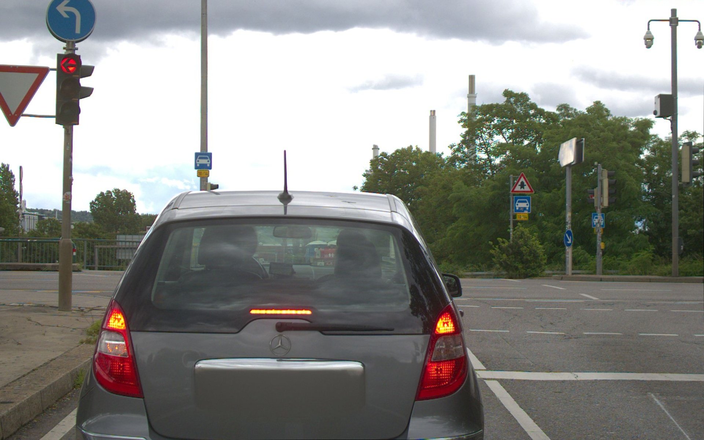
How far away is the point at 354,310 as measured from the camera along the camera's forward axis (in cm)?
530

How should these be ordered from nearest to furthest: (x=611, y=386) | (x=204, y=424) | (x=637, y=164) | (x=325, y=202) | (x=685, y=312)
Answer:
1. (x=204, y=424)
2. (x=325, y=202)
3. (x=611, y=386)
4. (x=685, y=312)
5. (x=637, y=164)

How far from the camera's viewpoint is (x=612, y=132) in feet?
190

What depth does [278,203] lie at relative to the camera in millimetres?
5665

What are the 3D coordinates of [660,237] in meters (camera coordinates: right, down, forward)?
(13.45, 0.96, 54.34)

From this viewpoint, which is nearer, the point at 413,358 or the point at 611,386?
the point at 413,358

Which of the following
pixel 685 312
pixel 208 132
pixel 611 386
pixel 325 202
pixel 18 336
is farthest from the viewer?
pixel 208 132

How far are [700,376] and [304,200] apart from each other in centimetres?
685

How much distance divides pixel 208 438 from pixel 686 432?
466cm

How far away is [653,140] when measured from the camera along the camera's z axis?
57.8 meters

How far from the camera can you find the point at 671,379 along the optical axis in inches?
447

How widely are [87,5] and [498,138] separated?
197 ft

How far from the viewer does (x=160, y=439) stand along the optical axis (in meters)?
5.08

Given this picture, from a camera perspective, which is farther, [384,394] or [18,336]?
[18,336]

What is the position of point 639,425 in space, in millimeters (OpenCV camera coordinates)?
(2076, 1494, 8990)

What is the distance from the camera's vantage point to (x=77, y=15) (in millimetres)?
15328

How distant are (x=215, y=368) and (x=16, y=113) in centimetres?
1076

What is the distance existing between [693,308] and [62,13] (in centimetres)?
1116

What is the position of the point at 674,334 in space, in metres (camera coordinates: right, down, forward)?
(4.10, 1.50, 15.87)

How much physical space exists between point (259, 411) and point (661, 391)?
6.47m

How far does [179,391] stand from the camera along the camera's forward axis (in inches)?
200

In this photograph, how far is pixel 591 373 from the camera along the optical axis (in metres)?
11.7

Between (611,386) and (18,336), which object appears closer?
(611,386)
